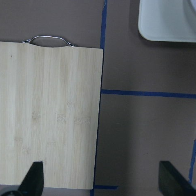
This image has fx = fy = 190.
How far does the bamboo cutting board at pixel (45, 114) sit to either side of the jaws?
Close to 105 millimeters to the left.

Teleop check — nudging the hand 200 millimeters forward, would it still be short of the bamboo cutting board at pixel (45, 114)? (Y/N)
Y

